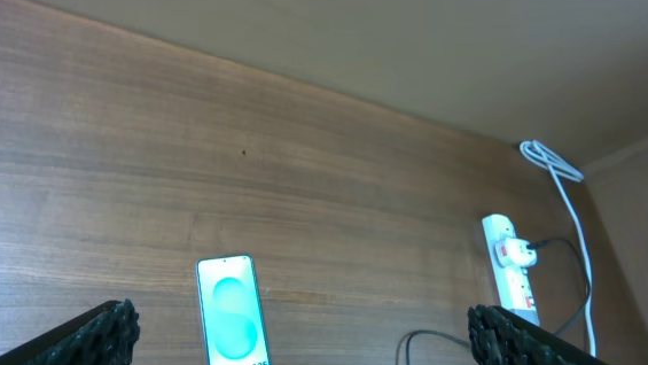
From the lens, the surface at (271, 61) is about 0.629 metres away.
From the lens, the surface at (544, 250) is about 0.766 metres away.
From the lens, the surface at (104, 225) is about 0.419 metres away.
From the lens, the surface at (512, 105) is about 0.765 metres away.
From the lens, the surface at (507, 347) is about 0.087 metres away.
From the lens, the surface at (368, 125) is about 0.697 metres away.
